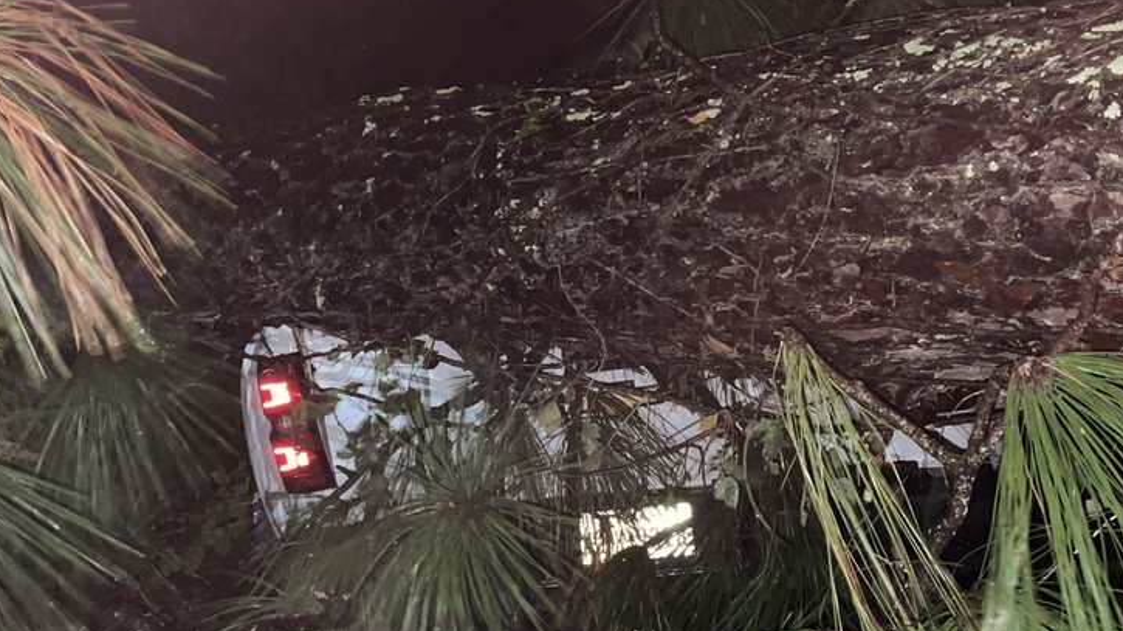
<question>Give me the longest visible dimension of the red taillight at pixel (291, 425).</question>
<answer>~0.40 m.</answer>
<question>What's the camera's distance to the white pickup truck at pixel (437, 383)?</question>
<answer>~3.38 m.</answer>
